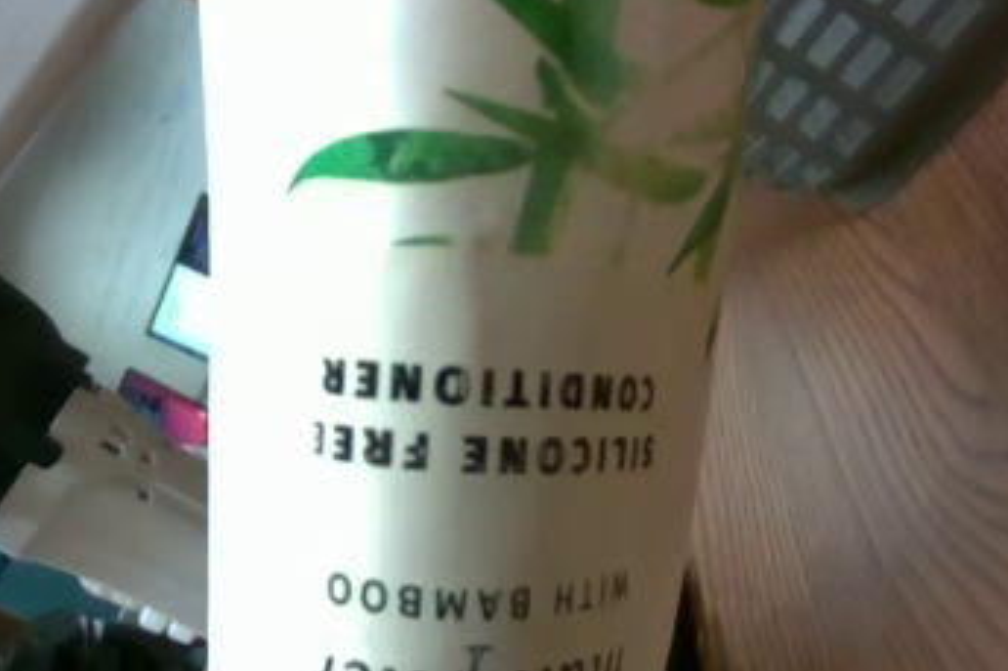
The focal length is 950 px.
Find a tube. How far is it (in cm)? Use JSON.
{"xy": [476, 95], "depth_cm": 6.0}
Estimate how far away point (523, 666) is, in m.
0.07
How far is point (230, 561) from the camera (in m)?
0.07
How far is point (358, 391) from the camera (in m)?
0.06
